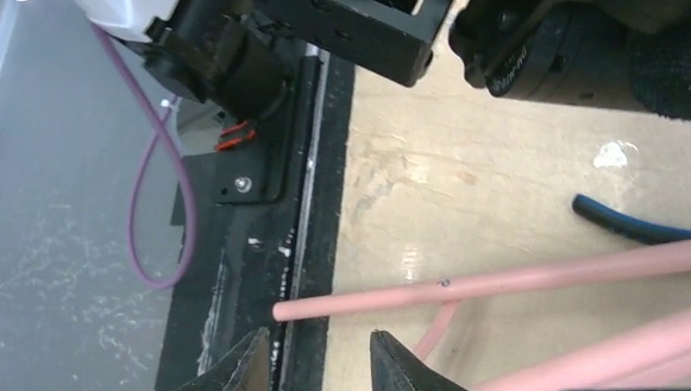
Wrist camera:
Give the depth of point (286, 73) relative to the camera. Measured from the camera, point (286, 73) is 43.3 cm away.
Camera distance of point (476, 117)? The depth at point (476, 117) is 36.1 cm.
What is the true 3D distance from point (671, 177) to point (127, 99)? The segment joining point (671, 177) and point (127, 99) has a length of 48.6 cm.
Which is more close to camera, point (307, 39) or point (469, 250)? Of point (307, 39) and point (469, 250), the shallower in depth is point (307, 39).
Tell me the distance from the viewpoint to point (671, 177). The range from the camera to point (671, 177) is 29.5 cm.
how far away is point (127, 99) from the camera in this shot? Measured from the camera, point (127, 99) is 53.6 cm away.
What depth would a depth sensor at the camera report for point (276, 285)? The photo places point (276, 285) at a depth of 38.9 cm.
